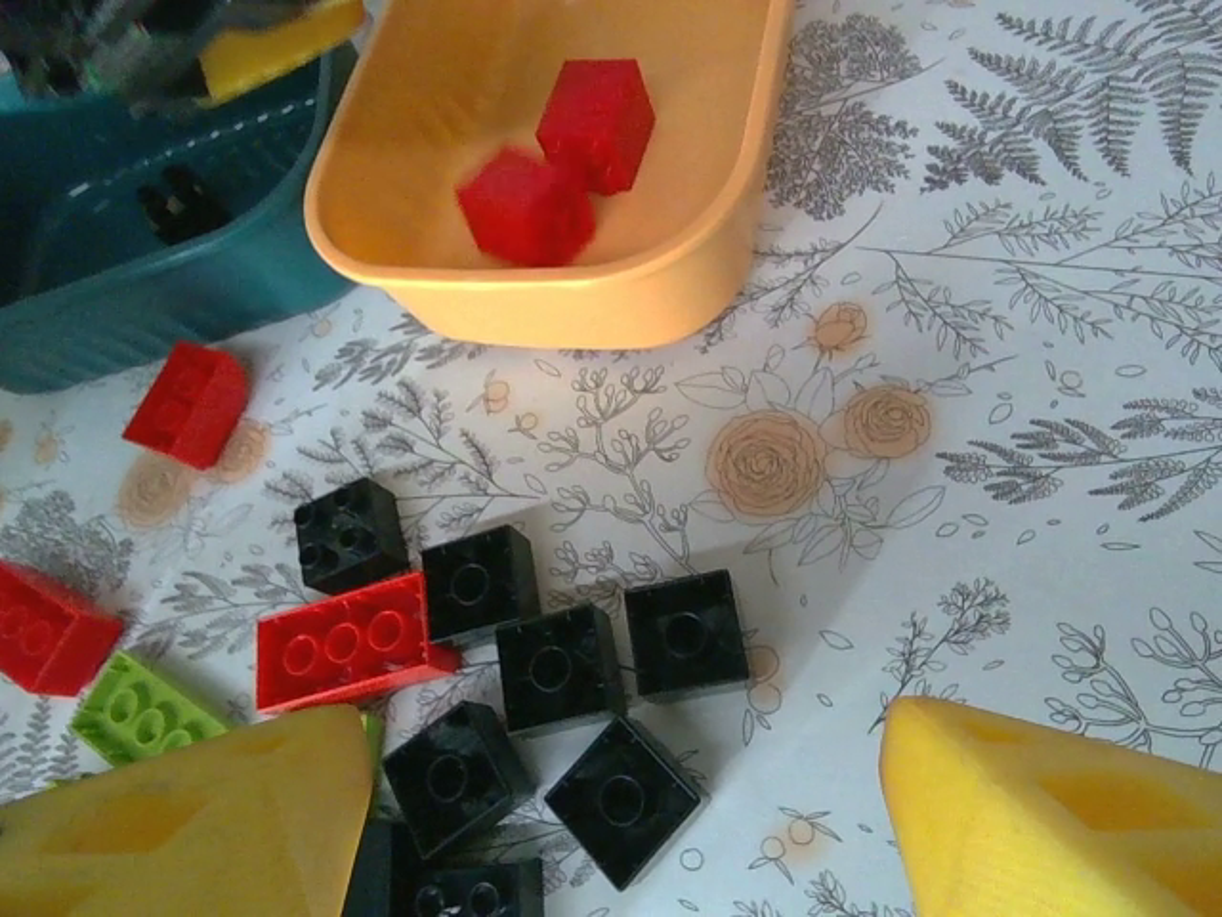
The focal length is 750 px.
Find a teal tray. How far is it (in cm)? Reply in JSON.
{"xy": [100, 300], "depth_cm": 29.1}
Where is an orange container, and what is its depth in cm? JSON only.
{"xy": [455, 75], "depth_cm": 33.3}
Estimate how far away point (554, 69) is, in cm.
34.7
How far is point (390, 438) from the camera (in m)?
0.30
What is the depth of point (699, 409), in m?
0.26
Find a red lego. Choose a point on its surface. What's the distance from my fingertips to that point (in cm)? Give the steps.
Where the fingertips would meet: at (626, 742), depth ≈ 9.3 cm
Red lego: at (193, 405), depth ≈ 30.2 cm
Forward = object depth - fingertip depth = 30.2 - 9.3 = 20.9 cm
Right of the fingertips ≈ -17.4 cm
Down from the fingertips ≈ -5.7 cm
Distance = √(forward² + right² + down²) = √(20.9² + (-17.4)² + (-5.7)²) = 27.8 cm
